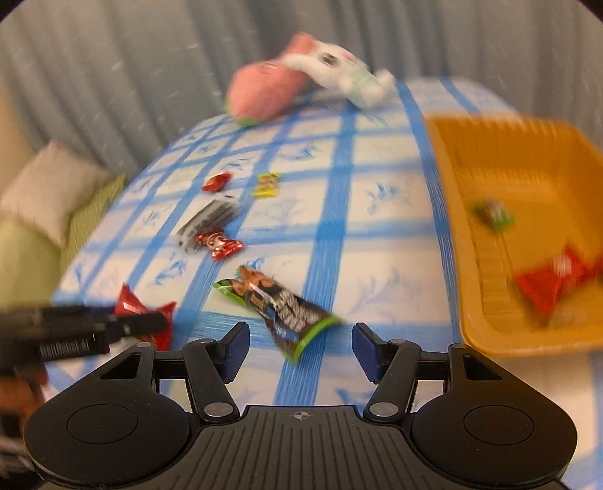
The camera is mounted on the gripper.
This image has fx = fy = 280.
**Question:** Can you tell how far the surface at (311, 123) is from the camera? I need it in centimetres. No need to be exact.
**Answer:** 48 cm from the camera.

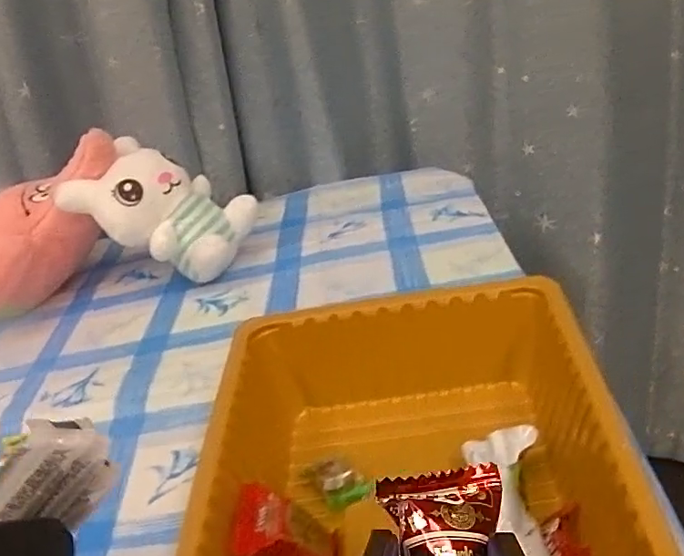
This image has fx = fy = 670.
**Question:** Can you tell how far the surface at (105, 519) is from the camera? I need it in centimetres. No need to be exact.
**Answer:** 40 cm from the camera.

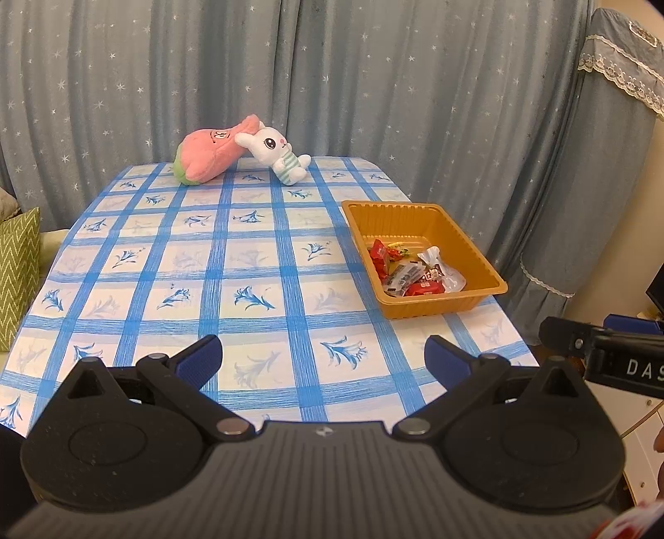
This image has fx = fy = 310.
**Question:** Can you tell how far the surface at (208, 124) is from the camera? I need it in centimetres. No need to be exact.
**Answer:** 89 cm from the camera.

